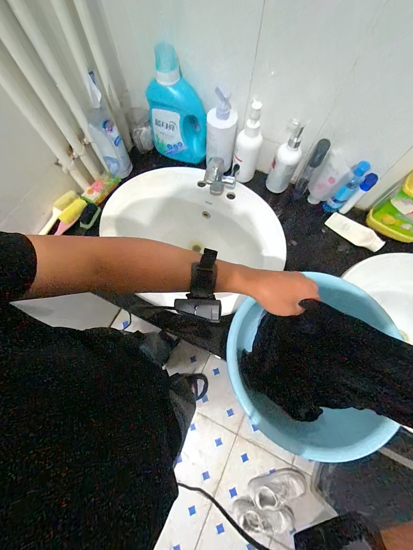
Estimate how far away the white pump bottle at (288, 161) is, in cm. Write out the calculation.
Endpoints: (300, 124), (271, 192)
True size: about 20.3 cm
Apparent size = sqrt((300 - 271)^2 + (192 - 124)^2) = 74 px
Focal length: about 220 px
Depth = focal length * true size / apparent size = 220 * 20.3 / 74 = 60.4 cm
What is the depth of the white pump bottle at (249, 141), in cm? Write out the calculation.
Endpoints: (258, 101), (239, 182)
True size: about 22.5 cm
Apparent size = sqrt((258 - 239)^2 + (182 - 101)^2) = 83 px
Depth = focal length * true size / apparent size = 220 * 22.5 / 83 = 59.6 cm
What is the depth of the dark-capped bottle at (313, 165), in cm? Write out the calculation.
Endpoints: (326, 138), (294, 199)
True size: about 18.9 cm
Apparent size = sqrt((326 - 294)^2 + (199 - 138)^2) = 69 px
Depth = focal length * true size / apparent size = 220 * 18.9 / 69 = 60.3 cm
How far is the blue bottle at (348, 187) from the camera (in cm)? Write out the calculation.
Endpoints: (368, 162), (326, 212)
True size: about 17.7 cm
Apparent size = sqrt((368 - 326)^2 + (212 - 162)^2) = 65 px
Depth = focal length * true size / apparent size = 220 * 17.7 / 65 = 59.9 cm
